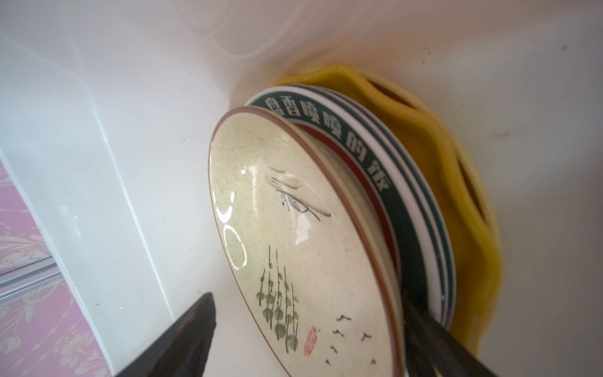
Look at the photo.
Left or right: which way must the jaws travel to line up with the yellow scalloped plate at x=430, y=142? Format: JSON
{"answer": "right"}
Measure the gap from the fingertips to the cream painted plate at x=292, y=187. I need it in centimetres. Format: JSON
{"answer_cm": 6.3}
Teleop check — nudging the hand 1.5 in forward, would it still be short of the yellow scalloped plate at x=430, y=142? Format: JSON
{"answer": false}
